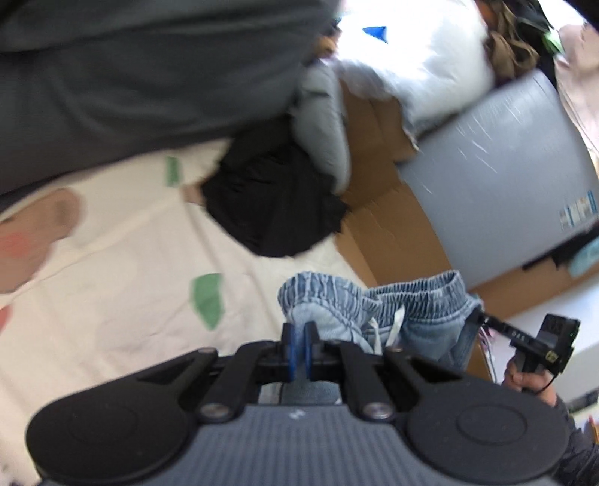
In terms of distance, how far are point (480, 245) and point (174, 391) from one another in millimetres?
764

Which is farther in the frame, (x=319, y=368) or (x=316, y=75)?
(x=316, y=75)

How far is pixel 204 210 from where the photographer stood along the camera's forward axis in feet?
1.268

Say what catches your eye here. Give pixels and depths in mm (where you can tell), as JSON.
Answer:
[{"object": "cream printed bedsheet", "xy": [124, 284], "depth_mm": 265}, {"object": "faded blue denim garment", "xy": [378, 310]}]

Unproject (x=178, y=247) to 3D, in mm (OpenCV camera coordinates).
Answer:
(-163, -16, 336)

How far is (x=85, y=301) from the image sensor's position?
22.5cm

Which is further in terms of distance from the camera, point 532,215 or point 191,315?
point 532,215

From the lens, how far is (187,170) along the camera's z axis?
0.387 m

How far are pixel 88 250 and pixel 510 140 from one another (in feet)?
2.841

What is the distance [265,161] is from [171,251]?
0.216m

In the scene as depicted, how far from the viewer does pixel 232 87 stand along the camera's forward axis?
325 millimetres

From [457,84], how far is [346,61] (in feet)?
0.875

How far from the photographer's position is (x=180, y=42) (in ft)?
0.681

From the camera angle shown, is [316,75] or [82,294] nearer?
[82,294]

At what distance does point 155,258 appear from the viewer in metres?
0.307

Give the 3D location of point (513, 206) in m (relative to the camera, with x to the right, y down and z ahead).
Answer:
(0.551, -0.137, 0.535)

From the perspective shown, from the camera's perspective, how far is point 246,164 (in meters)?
0.415

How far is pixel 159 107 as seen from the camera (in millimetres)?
274
